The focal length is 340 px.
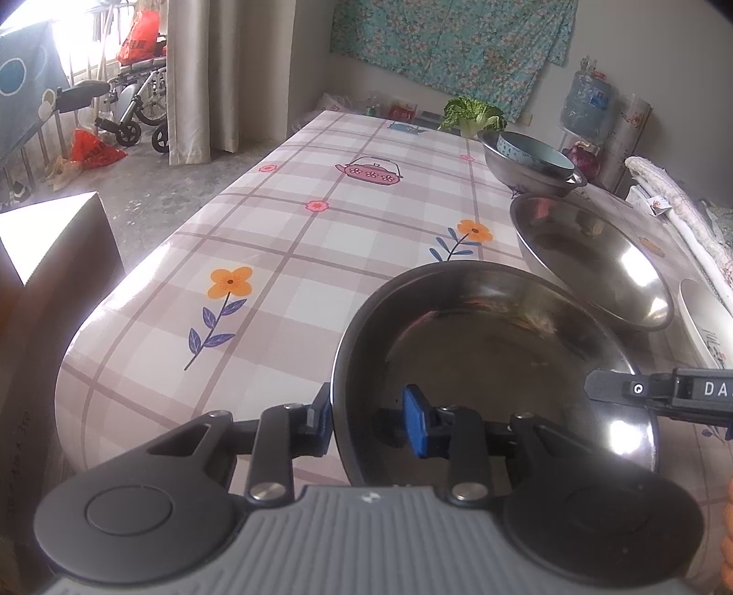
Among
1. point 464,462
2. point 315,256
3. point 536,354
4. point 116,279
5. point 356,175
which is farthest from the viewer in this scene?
point 116,279

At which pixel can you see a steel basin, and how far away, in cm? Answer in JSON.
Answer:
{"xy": [527, 176], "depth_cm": 36.6}

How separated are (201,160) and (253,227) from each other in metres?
1.41

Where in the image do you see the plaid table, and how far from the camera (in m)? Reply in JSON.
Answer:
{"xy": [292, 256], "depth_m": 0.246}

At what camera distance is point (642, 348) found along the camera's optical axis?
0.24 m

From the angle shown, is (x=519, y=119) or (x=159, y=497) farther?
(x=519, y=119)

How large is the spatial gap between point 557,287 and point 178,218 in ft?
3.98

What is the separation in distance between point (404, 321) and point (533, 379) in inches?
3.42

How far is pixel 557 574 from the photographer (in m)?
0.04

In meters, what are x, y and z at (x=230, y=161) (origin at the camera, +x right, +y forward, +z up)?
(-0.642, 1.374, 0.693)

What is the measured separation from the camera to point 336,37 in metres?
1.57

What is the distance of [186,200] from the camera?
1132mm

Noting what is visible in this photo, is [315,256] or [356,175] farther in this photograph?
[356,175]

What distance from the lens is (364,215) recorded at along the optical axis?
29.7 cm

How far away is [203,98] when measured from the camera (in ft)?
3.71

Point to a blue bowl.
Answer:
[536, 154]

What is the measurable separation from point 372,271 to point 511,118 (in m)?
2.09

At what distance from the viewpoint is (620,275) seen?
0.30m

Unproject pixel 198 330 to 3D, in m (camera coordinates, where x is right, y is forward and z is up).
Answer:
(-0.103, 0.188, -0.011)

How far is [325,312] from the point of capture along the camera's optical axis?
21.3cm

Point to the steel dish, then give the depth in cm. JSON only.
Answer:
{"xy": [495, 362], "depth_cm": 19.0}
